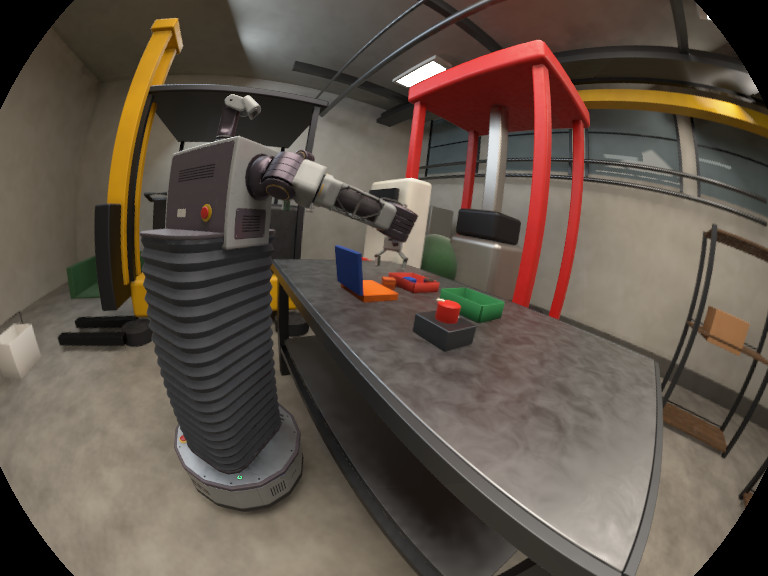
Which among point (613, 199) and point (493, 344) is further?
point (613, 199)

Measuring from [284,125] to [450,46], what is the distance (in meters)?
2.739

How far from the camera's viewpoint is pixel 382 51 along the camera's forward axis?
9.439ft

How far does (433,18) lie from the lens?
1933 mm

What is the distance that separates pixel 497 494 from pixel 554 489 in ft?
0.309

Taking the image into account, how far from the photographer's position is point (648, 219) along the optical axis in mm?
2055

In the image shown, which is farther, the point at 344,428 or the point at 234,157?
the point at 344,428

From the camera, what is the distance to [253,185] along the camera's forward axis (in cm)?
56.8

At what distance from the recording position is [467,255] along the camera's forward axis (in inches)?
80.23

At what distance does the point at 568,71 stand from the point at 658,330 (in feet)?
11.943

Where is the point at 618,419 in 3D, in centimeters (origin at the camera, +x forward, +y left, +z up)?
(33.7, -51.7, -29.0)

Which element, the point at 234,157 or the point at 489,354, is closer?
the point at 234,157

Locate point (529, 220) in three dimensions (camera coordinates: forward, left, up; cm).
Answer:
(135.6, -89.4, 41.5)

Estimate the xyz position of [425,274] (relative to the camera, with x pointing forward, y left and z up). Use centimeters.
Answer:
(170.7, -28.0, 9.1)

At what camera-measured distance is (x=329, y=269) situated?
1.473 meters

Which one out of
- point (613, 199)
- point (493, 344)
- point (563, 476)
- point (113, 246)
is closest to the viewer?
point (563, 476)

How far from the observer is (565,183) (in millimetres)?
3133

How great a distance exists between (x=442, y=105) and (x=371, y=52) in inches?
90.81

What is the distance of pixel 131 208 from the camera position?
4.449ft

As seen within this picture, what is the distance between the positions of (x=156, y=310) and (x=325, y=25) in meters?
4.180

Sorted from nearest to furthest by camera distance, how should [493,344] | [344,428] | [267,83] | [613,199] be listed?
[493,344], [344,428], [613,199], [267,83]

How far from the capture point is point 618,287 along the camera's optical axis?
2557mm

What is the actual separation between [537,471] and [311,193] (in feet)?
2.369
